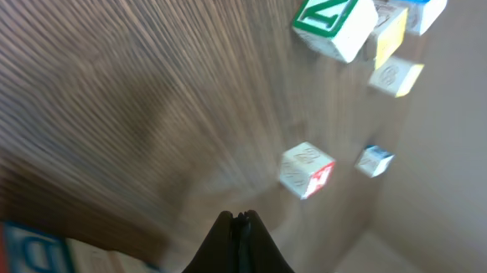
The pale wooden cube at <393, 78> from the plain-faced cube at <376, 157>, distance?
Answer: 14.8 centimeters
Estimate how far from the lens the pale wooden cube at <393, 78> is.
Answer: 24.9 centimeters
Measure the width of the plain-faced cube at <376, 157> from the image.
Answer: 3.5 centimeters
